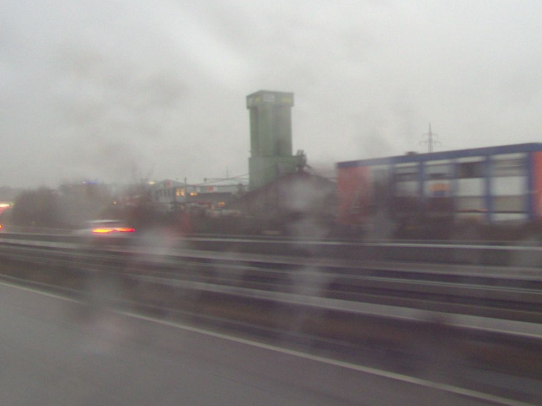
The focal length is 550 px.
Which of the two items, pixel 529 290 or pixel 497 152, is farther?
pixel 497 152

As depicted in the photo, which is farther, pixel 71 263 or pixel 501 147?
pixel 501 147

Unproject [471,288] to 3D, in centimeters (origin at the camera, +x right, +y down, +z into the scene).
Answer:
(222, 93, 584)

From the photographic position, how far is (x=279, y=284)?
8203 millimetres

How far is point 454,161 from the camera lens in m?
48.3

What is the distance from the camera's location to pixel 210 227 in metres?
34.7

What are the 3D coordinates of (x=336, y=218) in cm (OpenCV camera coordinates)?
(321, 75, 2657)

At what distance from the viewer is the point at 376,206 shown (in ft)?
79.2

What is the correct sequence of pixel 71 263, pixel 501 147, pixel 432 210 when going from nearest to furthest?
pixel 71 263, pixel 432 210, pixel 501 147

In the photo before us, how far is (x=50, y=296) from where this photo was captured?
1232 centimetres

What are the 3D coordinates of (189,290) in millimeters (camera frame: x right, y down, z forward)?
(-1690, 1803, 11929)

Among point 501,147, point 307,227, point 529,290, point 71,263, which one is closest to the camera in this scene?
point 529,290

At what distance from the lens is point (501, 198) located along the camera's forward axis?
145ft

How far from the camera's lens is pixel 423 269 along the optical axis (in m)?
6.55

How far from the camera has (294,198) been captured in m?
28.8

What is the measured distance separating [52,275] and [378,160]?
44195 millimetres

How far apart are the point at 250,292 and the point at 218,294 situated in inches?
43.0

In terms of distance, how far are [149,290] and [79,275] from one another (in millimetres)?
5316

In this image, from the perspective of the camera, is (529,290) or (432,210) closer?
(529,290)

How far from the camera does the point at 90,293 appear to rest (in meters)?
12.0

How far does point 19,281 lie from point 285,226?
15948mm

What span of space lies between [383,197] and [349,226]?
2107 millimetres

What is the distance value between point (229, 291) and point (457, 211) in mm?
14423
